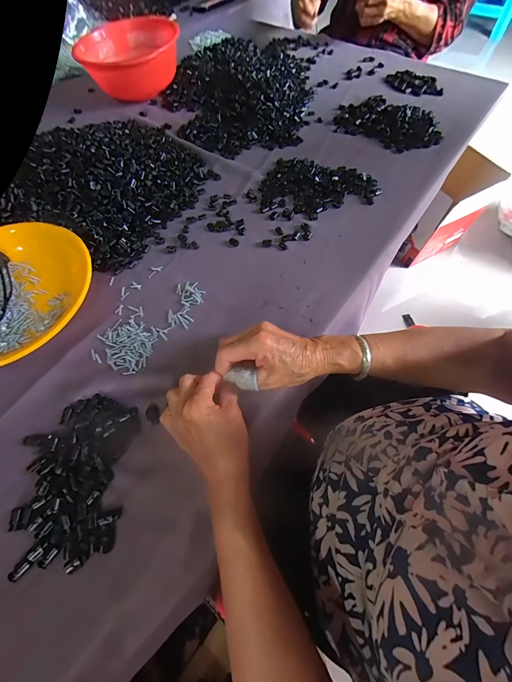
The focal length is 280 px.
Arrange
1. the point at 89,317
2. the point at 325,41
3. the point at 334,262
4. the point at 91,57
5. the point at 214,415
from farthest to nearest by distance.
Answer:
the point at 325,41, the point at 91,57, the point at 334,262, the point at 89,317, the point at 214,415

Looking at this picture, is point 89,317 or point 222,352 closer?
point 222,352

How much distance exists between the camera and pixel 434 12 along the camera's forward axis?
0.739m

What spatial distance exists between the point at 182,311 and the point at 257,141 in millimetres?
423

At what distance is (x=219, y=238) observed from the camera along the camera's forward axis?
460 mm

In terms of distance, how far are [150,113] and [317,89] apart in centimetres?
39.9

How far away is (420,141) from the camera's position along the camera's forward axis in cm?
56.1

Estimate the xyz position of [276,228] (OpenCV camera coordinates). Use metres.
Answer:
(0.035, -0.189, 0.468)

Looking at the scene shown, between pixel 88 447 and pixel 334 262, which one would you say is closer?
pixel 88 447

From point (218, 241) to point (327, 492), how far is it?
0.395m

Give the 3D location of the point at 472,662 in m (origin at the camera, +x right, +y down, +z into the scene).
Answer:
(0.111, 0.166, 0.146)

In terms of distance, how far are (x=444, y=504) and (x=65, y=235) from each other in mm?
568

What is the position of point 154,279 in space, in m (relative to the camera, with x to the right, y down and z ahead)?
(-0.158, -0.094, 0.427)

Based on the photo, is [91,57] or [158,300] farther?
[91,57]

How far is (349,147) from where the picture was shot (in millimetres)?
572

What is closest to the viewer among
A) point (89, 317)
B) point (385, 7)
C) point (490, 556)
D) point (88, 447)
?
point (490, 556)

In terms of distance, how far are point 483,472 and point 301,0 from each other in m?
1.039

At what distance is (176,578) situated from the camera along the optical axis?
285 mm

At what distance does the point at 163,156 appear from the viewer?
505 millimetres

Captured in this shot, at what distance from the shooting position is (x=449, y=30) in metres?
0.774

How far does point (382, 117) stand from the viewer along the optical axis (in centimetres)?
58.5

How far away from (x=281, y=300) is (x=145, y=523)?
0.317 meters

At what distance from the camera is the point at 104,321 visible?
0.395 m
